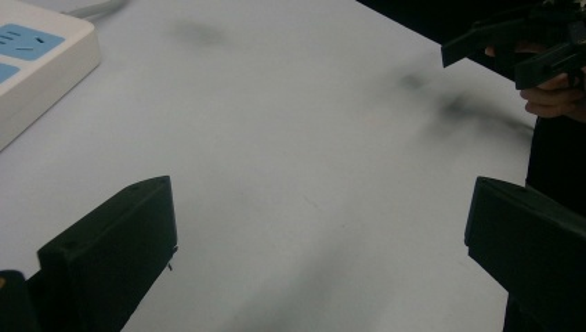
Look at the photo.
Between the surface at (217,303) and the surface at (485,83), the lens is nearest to the surface at (217,303).
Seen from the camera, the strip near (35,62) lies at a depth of 172 mm.
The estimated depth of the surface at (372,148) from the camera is 261 mm.
